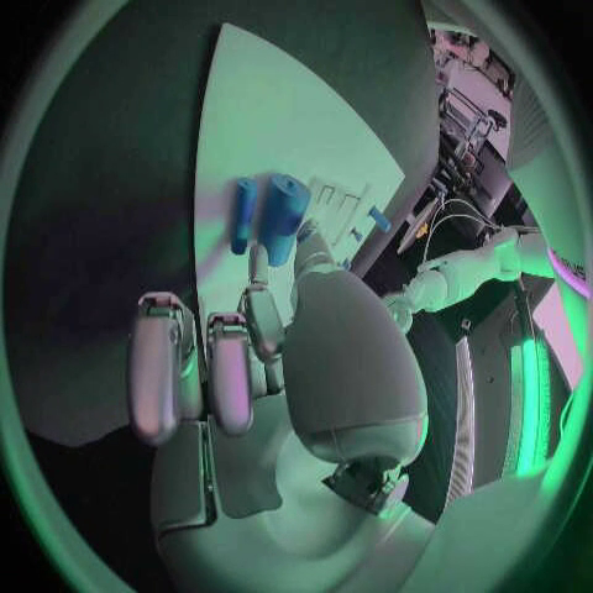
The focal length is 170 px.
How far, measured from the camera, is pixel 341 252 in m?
0.321

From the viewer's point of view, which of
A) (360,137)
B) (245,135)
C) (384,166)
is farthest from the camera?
(384,166)

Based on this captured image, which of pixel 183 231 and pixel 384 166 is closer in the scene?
pixel 183 231

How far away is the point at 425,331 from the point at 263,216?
232.0 cm

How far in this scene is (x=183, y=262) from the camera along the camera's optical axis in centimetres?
12.1

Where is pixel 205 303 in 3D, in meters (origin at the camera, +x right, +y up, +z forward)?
(-0.095, -0.007, 0.166)

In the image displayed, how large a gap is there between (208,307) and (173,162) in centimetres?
12.9

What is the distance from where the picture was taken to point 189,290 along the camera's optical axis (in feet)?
0.473

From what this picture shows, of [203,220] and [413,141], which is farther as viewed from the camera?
[413,141]

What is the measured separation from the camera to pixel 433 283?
0.335m

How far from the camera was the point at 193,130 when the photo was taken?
6.6 cm

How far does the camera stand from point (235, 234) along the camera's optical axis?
0.121 metres

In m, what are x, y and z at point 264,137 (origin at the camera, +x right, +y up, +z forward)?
(-0.020, 0.088, 0.095)

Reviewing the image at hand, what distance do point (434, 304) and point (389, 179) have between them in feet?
0.928

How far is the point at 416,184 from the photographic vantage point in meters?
0.395

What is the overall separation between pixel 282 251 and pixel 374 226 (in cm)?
33.7

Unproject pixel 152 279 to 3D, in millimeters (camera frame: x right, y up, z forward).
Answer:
(-113, 10, 105)

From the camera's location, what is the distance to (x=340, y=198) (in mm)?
170

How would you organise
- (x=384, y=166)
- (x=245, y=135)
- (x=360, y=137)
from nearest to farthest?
(x=245, y=135) < (x=360, y=137) < (x=384, y=166)

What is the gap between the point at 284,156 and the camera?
4.52 inches

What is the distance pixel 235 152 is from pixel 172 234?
0.209ft

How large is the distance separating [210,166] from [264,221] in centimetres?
5.8

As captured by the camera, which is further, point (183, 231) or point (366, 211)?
point (366, 211)
